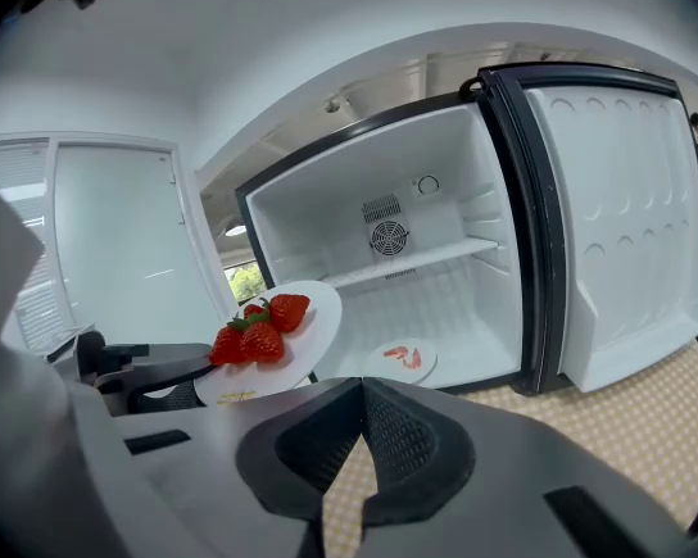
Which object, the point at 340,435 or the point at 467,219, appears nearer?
the point at 340,435

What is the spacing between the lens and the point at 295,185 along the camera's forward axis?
0.31m

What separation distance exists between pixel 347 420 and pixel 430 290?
424mm

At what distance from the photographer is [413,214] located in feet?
1.39

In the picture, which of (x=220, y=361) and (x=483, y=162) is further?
(x=483, y=162)

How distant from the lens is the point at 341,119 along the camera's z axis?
8.695ft

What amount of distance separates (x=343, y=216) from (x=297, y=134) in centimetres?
320.1

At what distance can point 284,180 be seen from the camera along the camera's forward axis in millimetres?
286

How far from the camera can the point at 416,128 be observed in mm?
222

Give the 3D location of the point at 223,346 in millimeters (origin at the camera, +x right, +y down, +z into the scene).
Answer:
(-98, 52, 133)

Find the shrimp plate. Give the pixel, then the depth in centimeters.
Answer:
[400, 361], 37.9 centimeters

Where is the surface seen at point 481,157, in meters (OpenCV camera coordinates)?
(0.178, -0.169, 0.207)

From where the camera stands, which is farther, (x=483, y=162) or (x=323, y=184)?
(x=323, y=184)

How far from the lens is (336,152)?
24.9 cm

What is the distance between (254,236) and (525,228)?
407 millimetres

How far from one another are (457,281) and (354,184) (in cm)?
32.6

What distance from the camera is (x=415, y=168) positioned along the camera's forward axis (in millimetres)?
371

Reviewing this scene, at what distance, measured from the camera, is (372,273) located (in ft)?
1.05

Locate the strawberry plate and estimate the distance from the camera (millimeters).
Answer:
(273, 334), 131 millimeters
